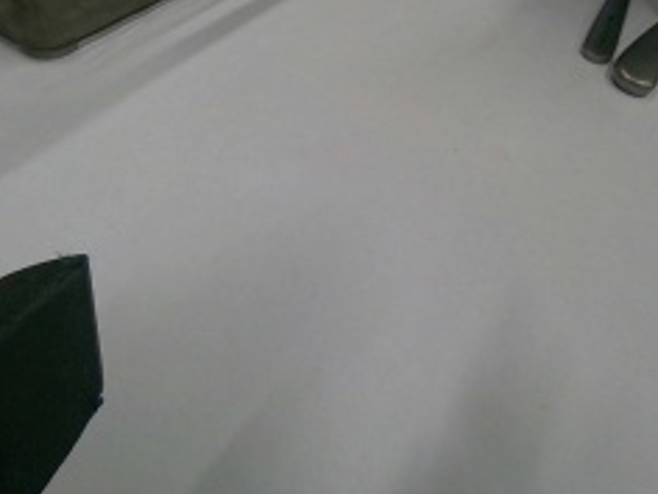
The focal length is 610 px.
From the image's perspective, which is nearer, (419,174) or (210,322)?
(210,322)

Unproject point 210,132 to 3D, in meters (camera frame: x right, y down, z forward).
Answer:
(-0.038, -0.037, 0.195)

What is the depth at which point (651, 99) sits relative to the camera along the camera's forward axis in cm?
24.1

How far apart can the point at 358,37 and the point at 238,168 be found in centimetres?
9.1

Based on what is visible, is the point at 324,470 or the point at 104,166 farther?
the point at 104,166

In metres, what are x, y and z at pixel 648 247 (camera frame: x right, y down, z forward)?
(0.100, 0.000, 0.187)

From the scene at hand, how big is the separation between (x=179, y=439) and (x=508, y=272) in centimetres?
10.0

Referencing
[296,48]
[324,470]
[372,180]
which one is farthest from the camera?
[296,48]

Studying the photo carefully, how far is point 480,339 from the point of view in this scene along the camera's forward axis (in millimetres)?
158

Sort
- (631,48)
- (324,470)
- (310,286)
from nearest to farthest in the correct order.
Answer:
1. (324,470)
2. (310,286)
3. (631,48)

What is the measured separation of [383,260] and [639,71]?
15.2cm

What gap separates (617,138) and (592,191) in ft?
0.12

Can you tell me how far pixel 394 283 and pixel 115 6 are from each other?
14.2cm

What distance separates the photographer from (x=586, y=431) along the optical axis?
14.5 cm

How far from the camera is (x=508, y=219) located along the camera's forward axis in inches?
7.36

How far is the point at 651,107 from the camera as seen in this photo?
0.24 meters

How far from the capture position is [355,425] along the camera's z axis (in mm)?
138

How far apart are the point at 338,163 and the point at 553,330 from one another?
0.267 feet

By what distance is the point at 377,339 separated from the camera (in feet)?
0.51

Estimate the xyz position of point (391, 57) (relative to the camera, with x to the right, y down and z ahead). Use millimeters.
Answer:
(25, -74, 235)

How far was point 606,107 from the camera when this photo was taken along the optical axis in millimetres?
233

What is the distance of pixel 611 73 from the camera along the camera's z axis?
249 mm

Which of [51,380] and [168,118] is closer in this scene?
[51,380]
